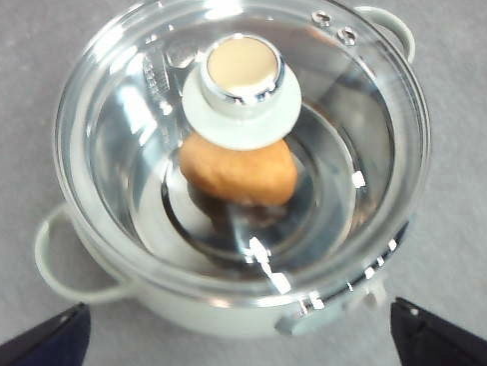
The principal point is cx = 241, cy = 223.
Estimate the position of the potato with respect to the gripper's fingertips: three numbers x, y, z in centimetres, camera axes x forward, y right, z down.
(17.9, -0.1, -6.3)
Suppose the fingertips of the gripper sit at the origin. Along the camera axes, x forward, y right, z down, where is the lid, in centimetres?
(13.5, 0.2, -7.1)
